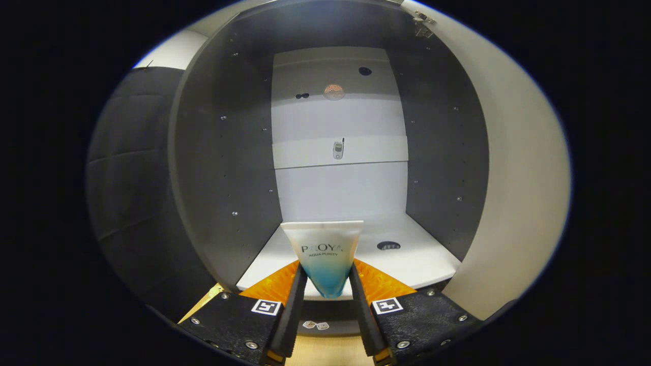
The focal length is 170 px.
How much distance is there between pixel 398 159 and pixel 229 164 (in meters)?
0.373

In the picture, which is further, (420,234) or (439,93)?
(420,234)

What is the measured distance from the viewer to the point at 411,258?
23.0 cm

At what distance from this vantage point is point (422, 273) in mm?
187

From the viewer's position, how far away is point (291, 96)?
36.7 cm

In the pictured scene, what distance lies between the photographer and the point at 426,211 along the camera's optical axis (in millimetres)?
313

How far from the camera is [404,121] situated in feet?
1.216

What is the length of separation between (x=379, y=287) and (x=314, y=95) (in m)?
0.456

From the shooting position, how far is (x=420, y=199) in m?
0.341

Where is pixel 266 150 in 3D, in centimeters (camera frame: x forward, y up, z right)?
(35.6, 10.3, -14.7)

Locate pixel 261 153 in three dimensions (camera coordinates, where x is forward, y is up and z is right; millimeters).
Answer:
(330, 89, -147)

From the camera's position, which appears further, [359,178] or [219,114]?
[359,178]

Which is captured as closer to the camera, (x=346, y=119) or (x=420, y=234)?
(x=420, y=234)

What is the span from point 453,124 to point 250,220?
38.8 cm

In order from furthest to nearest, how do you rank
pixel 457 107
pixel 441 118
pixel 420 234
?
pixel 420 234 > pixel 441 118 > pixel 457 107

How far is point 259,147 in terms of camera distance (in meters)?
0.320

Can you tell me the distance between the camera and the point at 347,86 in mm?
358

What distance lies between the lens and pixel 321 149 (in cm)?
39.4

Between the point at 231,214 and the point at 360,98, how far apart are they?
0.413 m

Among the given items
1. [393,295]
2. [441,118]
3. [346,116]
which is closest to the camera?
[393,295]

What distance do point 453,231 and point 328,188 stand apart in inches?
11.91

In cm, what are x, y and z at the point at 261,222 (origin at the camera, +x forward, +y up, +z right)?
(30.8, -7.6, -13.8)

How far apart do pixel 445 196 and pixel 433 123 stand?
0.157 metres
